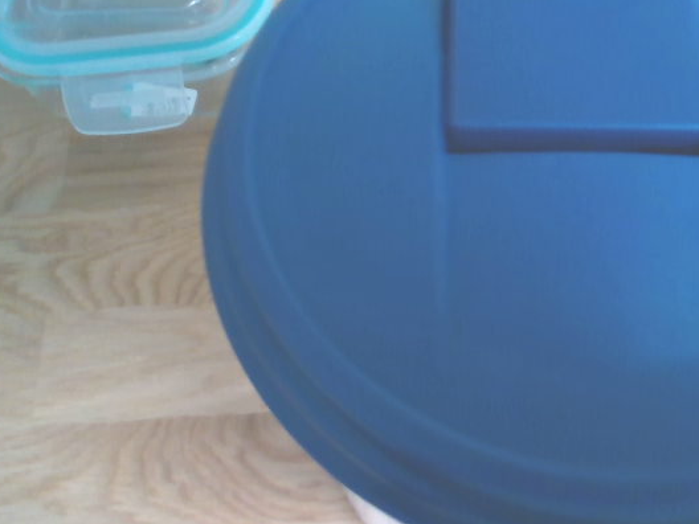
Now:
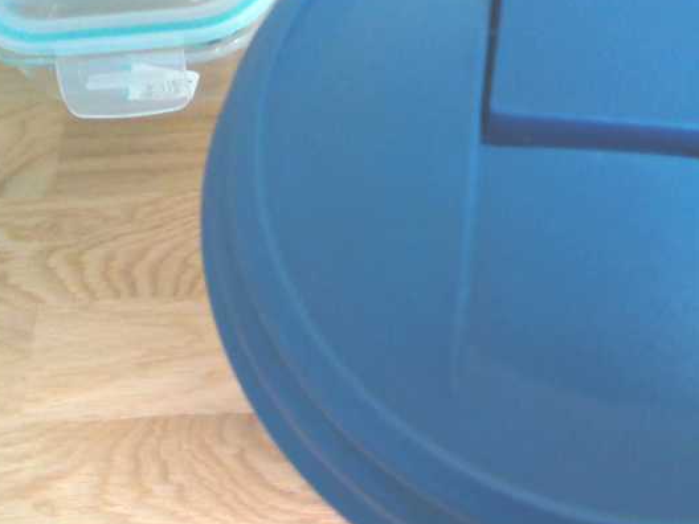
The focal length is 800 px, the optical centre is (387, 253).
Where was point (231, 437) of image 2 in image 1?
[231, 438]
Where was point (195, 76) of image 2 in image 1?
[193, 93]
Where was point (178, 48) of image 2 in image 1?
[176, 67]
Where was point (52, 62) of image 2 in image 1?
[57, 83]
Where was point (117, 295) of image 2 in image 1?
[121, 303]
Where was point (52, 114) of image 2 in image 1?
[58, 131]
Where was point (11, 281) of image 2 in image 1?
[20, 291]
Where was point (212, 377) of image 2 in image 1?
[213, 381]
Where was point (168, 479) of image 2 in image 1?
[172, 479]
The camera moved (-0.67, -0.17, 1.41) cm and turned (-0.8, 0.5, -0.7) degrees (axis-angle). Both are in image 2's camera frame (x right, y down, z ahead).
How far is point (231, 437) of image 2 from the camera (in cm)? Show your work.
Same point in image 1: (231, 438)
Lens distortion: small
Without the rotation = (231, 438) rotated by (0.8, -0.5, 0.7) degrees = (222, 425)
Disparity in y = 425 - 437 = -12 px
Pixels from centre = 425 - 253 = 172 px
Depth = (focal length * move down - pixels from centre * move ahead) / disparity = (800 * (-0.17) - 172 * 1.41) / (-12) = (-136 - 242.52) / (-12) = -378.52 / (-12) = 31.5 cm
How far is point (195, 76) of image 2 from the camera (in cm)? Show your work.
Same point in image 1: (193, 93)
Lens distortion: small
Without the rotation = (193, 93) rotated by (0.8, -0.5, 0.7) degrees = (187, 79)
Disparity in x = 187 - 195 = -8 px, too small to triangulate
Depth ≈ 32.5 cm
